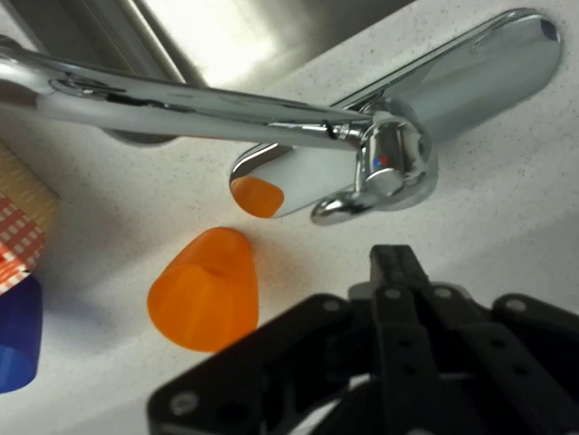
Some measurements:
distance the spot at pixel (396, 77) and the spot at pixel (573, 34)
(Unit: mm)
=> Roughly 122 millimetres in a straight line.
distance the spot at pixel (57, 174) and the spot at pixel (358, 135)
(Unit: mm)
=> Roughly 242 millimetres in a straight line.
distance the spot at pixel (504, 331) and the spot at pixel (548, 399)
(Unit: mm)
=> Roughly 25 millimetres in a straight line.
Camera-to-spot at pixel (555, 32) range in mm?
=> That's 288 millimetres.
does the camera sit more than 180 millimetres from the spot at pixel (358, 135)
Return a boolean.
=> True
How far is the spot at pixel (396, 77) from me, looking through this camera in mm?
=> The spot at pixel (396, 77) sits about 300 millimetres away.
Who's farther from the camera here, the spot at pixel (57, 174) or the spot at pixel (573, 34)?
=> The spot at pixel (57, 174) is further away.
